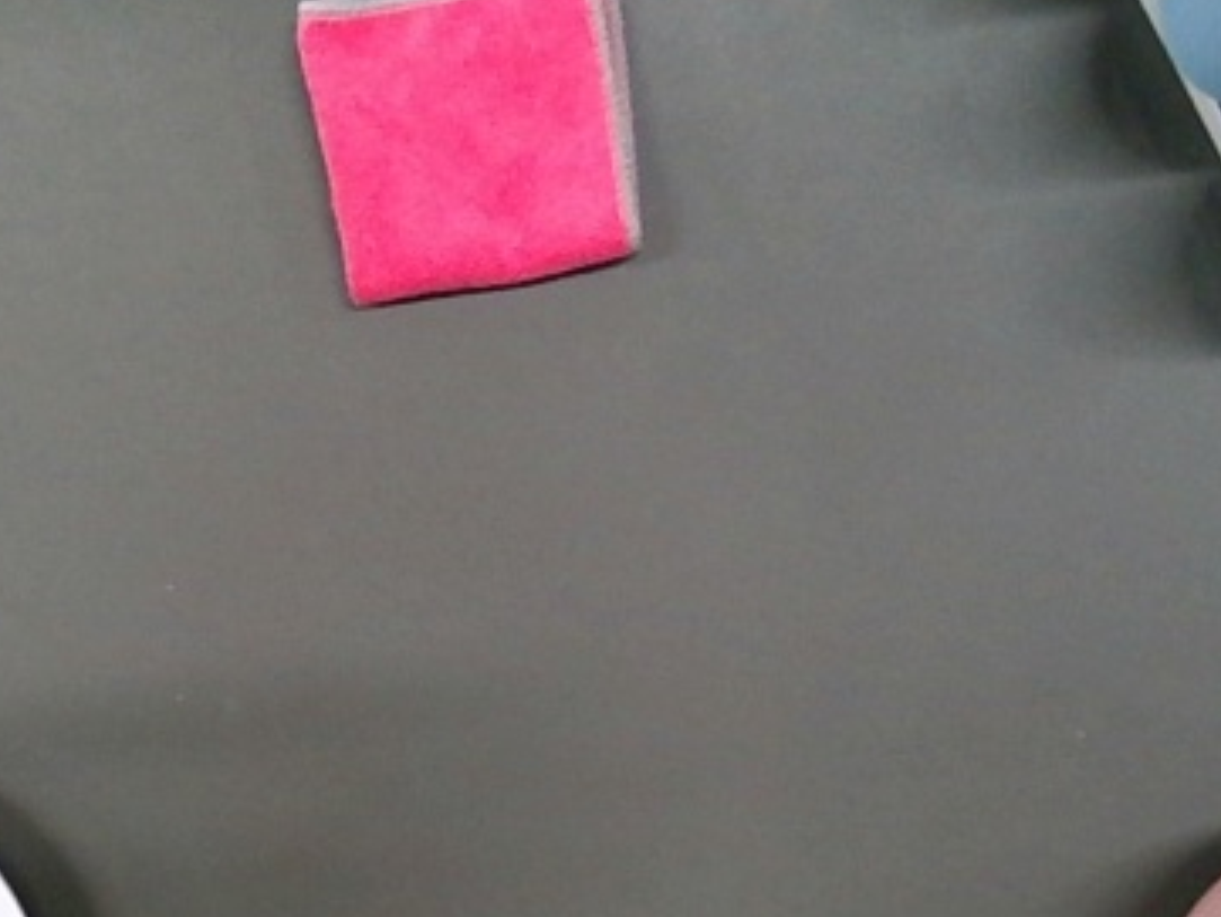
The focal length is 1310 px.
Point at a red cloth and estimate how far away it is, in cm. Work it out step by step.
Pixel: (471, 103)
Opposite edges: (322, 152), (627, 91)
Size in the image = sqrt((627 - 322)^2 + (152 - 91)^2) = 311 px
Real size ≈ 12.4 cm
Distance = focal length * real size / size in the image = 1310 * 12.4 / 311 = 52.2 cm
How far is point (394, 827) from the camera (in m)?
0.620
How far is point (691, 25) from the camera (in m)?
0.509
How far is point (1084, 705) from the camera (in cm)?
56.6
